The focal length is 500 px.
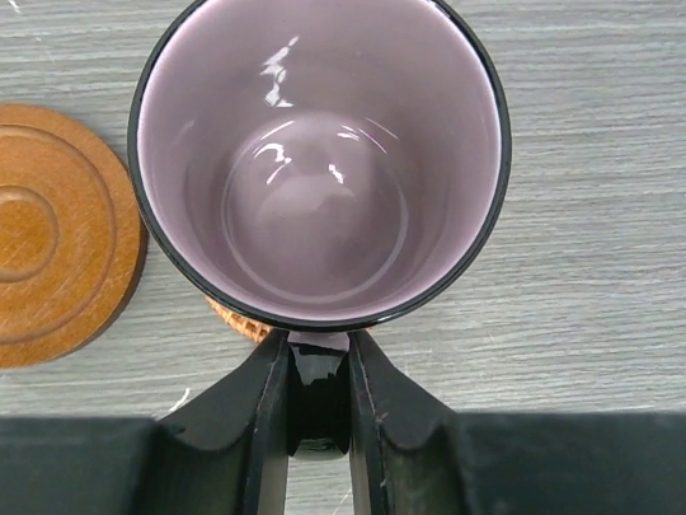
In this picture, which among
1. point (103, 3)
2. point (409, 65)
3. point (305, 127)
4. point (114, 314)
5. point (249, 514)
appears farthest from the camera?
point (103, 3)

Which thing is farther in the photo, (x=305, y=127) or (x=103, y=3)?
(x=103, y=3)

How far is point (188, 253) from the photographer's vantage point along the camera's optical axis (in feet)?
0.351

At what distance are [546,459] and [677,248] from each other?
9.63 inches

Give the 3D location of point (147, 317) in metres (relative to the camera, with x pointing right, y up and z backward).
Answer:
(-0.084, -0.026, -0.210)

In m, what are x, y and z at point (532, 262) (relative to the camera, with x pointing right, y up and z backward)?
(0.085, -0.002, -0.227)

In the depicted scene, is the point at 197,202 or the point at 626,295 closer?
the point at 197,202

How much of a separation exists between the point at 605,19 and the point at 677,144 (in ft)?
0.222

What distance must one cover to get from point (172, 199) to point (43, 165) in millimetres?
121

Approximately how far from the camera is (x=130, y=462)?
0.032 meters

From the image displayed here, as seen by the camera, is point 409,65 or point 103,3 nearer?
point 409,65

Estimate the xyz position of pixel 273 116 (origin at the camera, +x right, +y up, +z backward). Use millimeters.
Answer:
(-20, 41, -147)

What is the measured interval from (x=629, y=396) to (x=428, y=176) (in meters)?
0.160

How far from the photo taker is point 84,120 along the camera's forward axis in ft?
0.709

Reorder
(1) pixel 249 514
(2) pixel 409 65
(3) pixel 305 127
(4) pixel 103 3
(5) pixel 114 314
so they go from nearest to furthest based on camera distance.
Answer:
(1) pixel 249 514
(2) pixel 409 65
(3) pixel 305 127
(5) pixel 114 314
(4) pixel 103 3

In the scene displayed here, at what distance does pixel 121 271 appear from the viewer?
0.201 meters

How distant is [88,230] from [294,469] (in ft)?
0.435

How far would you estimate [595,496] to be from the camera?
0.032m

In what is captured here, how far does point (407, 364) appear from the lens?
21.7 centimetres

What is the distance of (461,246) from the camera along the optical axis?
106 millimetres

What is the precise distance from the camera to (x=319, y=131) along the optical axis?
0.495 ft

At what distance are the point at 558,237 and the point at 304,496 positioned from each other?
0.160 meters

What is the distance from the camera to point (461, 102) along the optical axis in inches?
4.76
